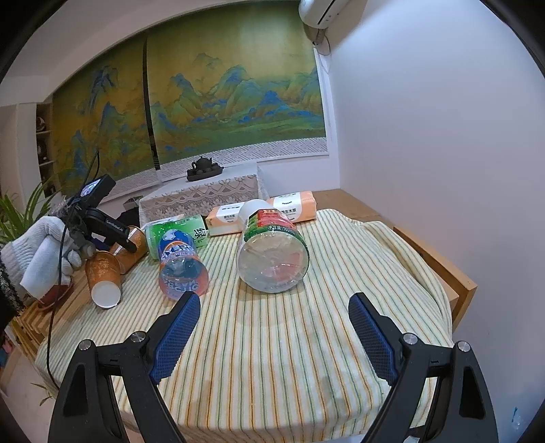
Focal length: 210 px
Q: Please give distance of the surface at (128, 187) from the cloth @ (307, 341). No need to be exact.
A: around 2.08 metres
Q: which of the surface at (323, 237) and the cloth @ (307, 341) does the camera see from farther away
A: the surface at (323, 237)
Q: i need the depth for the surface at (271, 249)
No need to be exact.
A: around 0.23 metres
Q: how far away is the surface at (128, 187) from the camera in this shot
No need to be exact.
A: around 1.61 metres
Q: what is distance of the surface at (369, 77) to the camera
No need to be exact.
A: around 0.88 metres
